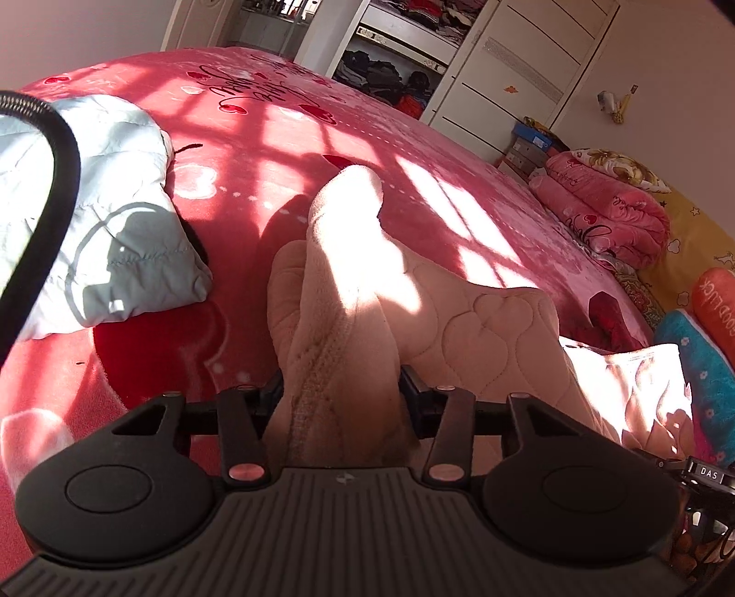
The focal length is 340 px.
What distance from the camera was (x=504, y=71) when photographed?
1867 mm

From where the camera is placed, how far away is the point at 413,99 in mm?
2195

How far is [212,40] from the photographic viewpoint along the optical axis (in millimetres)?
1793

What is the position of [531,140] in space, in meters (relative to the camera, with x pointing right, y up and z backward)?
(1.275, 1.100, -1.976)

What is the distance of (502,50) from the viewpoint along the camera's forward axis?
69.36 inches

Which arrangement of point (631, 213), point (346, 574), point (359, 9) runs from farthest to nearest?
point (359, 9)
point (631, 213)
point (346, 574)

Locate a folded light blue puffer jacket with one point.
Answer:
(101, 230)

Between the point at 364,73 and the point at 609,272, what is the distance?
205.1 cm

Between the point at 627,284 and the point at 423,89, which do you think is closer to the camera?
the point at 627,284

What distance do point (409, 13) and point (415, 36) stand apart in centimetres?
20.0

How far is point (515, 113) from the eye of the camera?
6.743 feet

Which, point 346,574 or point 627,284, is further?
point 627,284

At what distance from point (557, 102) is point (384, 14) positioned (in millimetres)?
1448

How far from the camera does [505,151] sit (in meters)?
2.252

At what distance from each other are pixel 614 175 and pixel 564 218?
33.3cm

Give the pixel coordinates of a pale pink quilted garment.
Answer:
(478, 331)

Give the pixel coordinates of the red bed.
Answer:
[349, 133]

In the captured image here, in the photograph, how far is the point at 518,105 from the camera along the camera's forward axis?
2.016 metres

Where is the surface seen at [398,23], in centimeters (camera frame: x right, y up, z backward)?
(32.1, 188.6, -176.7)

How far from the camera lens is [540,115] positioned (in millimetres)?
2037
